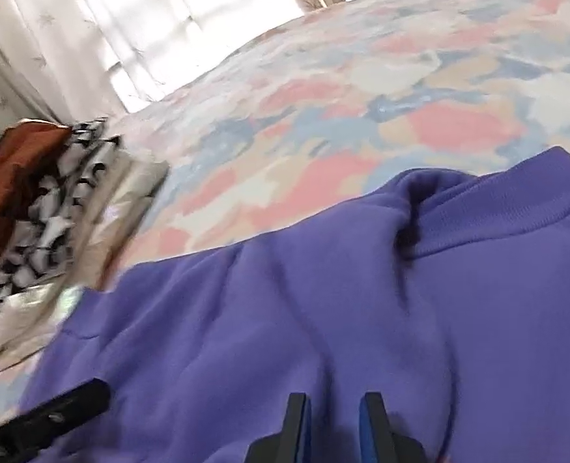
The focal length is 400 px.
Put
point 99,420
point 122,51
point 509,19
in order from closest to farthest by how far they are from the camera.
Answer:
point 99,420 < point 509,19 < point 122,51

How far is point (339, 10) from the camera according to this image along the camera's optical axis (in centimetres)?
92.1

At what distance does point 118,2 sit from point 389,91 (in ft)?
3.67

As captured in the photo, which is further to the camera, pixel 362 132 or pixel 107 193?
pixel 107 193

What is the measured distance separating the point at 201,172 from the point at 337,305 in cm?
36.5

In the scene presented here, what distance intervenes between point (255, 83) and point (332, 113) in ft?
1.00

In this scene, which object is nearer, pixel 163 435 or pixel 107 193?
pixel 163 435

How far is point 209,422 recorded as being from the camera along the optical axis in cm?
15.7

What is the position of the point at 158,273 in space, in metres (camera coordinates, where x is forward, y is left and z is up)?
(0.284, 0.093, -0.028)

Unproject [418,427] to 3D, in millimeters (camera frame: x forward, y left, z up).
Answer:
(120, -45, -66)

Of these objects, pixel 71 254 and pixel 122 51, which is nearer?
pixel 71 254

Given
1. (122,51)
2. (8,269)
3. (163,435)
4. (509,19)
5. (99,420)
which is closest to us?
(163,435)

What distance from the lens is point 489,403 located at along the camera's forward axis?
0.398 ft

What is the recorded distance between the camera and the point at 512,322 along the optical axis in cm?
14.2

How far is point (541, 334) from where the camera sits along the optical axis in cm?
13.2

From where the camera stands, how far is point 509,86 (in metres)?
0.33

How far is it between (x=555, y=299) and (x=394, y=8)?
0.77m

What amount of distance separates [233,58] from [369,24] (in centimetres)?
45.9

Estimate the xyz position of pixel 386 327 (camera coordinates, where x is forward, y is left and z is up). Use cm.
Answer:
(15.3, -4.0, -3.8)

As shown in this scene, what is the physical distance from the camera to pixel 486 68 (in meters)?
0.37

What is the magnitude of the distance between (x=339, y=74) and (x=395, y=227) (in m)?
0.40

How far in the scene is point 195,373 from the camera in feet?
0.59

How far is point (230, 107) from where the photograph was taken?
64.8cm
